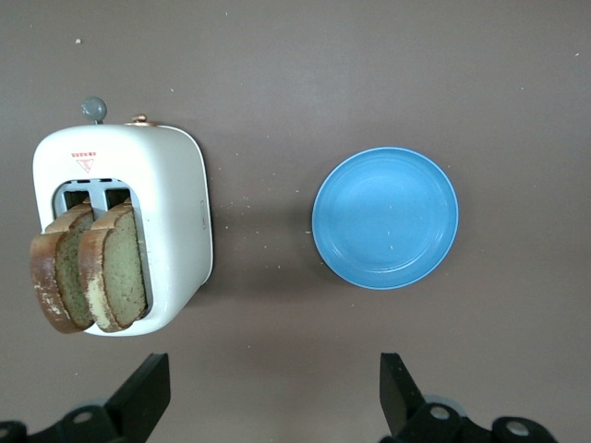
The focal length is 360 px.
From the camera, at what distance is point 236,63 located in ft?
1.521

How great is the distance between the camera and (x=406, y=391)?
0.382ft

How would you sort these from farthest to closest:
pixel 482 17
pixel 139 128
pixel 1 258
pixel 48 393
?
pixel 48 393 → pixel 1 258 → pixel 482 17 → pixel 139 128

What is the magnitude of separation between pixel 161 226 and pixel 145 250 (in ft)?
0.107

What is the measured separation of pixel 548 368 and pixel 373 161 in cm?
43.3

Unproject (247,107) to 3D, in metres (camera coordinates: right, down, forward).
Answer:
(-0.068, -0.157, 0.476)

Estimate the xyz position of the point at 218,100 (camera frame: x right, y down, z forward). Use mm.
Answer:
(-106, -167, 474)

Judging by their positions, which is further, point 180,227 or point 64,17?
point 64,17

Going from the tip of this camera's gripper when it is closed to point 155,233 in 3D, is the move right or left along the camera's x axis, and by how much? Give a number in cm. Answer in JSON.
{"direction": "left", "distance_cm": 13.0}

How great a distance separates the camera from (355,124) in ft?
1.569

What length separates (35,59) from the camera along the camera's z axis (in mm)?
467

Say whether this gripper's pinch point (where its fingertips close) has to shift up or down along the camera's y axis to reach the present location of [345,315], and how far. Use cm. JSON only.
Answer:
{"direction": "down", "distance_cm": 7.4}

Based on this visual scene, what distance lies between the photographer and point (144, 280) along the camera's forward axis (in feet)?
1.210

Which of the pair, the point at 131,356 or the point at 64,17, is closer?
the point at 64,17

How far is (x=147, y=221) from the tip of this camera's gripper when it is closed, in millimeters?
238

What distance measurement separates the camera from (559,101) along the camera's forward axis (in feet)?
1.527

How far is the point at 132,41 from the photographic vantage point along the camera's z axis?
459mm

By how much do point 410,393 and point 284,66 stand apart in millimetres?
438

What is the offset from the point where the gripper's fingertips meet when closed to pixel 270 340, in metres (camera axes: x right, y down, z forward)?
(-0.034, 0.116, 0.390)

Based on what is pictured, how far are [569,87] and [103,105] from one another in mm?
558

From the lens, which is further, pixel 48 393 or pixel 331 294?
pixel 48 393

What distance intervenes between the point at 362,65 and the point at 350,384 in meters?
0.473

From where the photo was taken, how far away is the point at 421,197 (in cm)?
49.2

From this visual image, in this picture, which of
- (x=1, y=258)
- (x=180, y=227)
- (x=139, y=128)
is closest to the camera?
(x=139, y=128)

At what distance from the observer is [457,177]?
1.613ft

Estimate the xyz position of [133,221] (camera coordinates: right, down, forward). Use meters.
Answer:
(-0.163, -0.003, 0.352)

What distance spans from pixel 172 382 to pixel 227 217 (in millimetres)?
293
